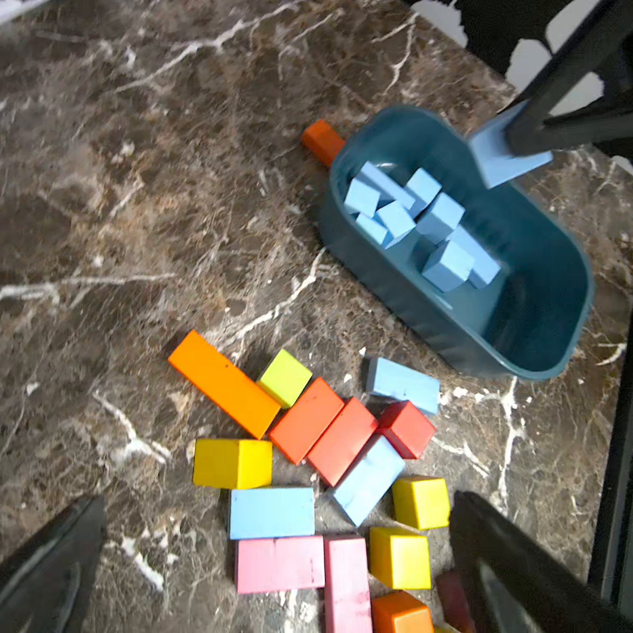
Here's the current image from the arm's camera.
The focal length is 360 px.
In a sideways sweep starting at the far left edge of the camera view, does the gripper line up with the red block seen at (404,425) after or before its current spot?
After
Taking rightward in the camera view as positive, is the sideways position of the red block seen at (404,425) minus that of the gripper negative or positive?
Positive
